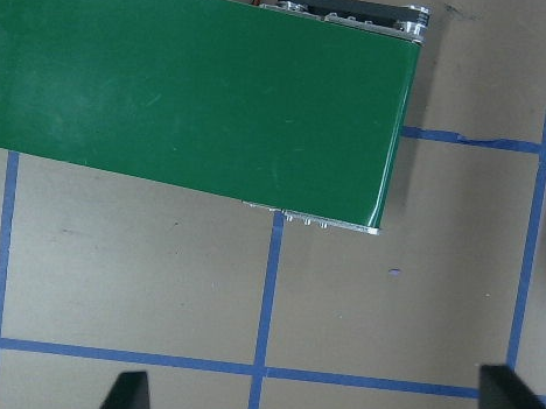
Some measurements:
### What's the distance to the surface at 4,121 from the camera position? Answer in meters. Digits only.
0.413

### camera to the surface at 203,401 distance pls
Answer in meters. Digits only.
0.521

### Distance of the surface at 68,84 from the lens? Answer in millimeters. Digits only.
413

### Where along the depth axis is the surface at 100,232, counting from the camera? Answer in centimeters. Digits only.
49.7

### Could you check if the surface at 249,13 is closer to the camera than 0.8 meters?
yes

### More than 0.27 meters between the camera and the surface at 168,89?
yes

